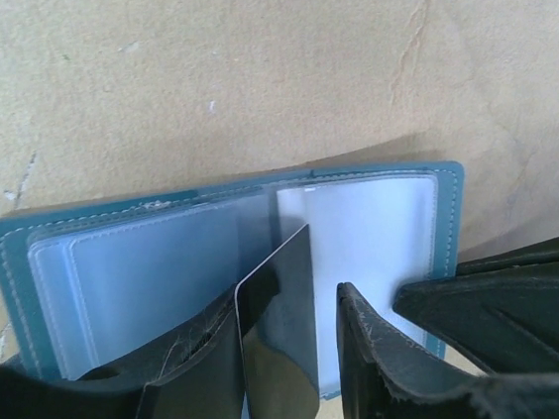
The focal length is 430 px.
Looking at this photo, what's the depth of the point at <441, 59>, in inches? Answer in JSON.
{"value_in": 6.6}
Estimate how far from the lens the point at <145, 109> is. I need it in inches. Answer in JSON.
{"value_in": 5.3}
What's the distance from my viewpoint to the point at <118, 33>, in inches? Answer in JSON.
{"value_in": 5.0}
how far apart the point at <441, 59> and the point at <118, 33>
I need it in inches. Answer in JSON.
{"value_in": 4.7}
